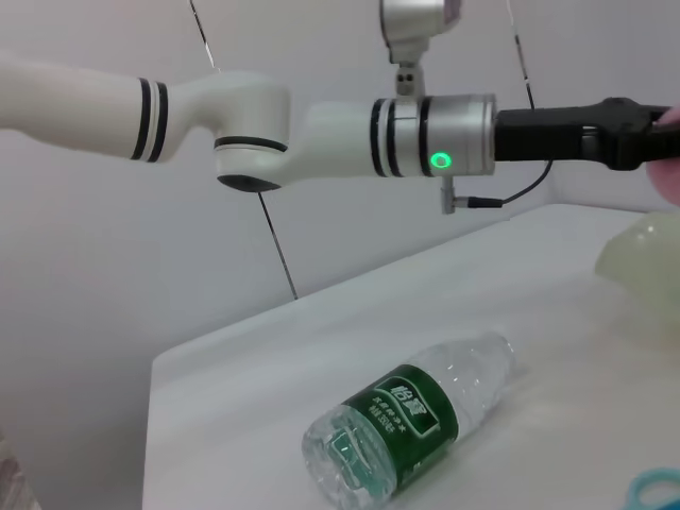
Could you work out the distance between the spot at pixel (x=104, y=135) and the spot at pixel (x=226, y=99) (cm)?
9.3 cm

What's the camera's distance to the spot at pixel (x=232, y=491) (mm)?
447 mm

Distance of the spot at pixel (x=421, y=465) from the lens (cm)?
37.9 cm

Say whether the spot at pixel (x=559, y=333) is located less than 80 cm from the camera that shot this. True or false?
true

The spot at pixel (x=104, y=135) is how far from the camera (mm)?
466 mm

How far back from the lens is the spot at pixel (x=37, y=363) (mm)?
811 mm

